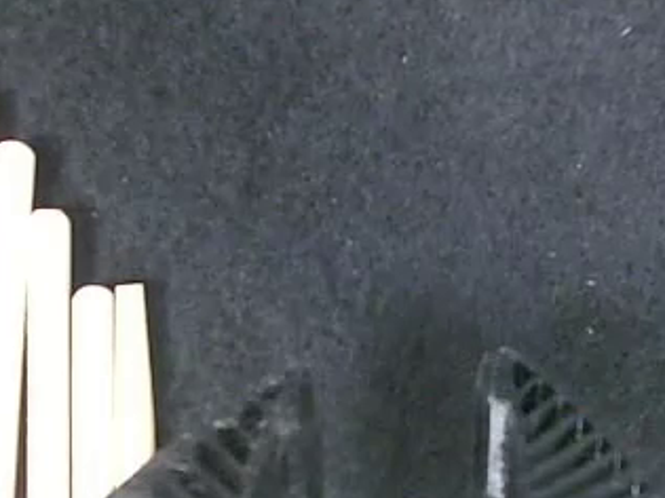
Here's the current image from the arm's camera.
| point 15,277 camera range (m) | 0.14 |
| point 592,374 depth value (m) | 0.15 |
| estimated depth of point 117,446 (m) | 0.14 |
